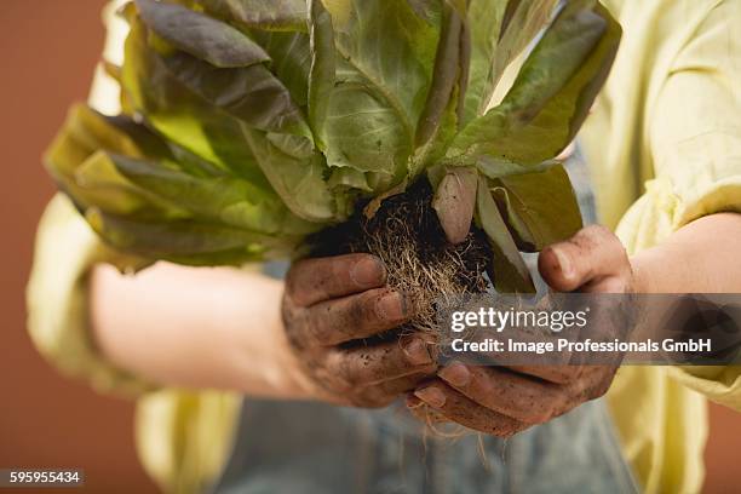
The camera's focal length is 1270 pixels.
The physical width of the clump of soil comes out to 0.07 meters.
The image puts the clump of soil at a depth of 0.59 meters.
